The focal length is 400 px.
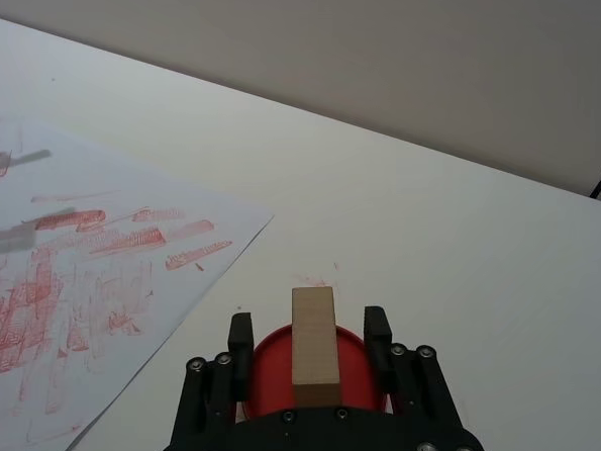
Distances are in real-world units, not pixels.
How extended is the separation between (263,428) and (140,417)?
9.7 cm

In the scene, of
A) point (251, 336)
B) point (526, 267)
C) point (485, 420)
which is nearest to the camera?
point (251, 336)

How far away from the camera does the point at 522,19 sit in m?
0.26

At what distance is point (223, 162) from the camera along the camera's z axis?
1.070 ft

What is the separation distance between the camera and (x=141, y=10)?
43.7 centimetres

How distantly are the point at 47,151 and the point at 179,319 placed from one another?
213 millimetres

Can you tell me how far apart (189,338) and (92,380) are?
0.05 m

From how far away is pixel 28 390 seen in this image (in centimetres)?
18.2

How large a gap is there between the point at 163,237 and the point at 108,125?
162mm

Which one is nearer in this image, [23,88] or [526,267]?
[526,267]

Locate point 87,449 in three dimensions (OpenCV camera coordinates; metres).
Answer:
(-0.089, 0.094, 0.164)

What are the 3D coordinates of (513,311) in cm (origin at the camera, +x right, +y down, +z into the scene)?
(12.4, 5.0, 23.2)

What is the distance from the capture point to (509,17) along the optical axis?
0.878 feet

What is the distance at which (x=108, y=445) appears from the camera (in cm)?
16.6

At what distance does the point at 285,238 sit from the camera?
0.880 ft

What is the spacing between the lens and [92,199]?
283 millimetres

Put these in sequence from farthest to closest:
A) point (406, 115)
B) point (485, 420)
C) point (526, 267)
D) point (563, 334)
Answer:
1. point (406, 115)
2. point (526, 267)
3. point (563, 334)
4. point (485, 420)

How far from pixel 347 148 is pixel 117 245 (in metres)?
0.20

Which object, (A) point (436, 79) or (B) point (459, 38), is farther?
(A) point (436, 79)

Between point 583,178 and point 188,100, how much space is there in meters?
0.35

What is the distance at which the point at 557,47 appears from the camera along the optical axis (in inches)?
10.36

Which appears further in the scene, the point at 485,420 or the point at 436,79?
the point at 436,79

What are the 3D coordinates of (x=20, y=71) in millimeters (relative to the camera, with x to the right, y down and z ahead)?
(-308, -170, 429)
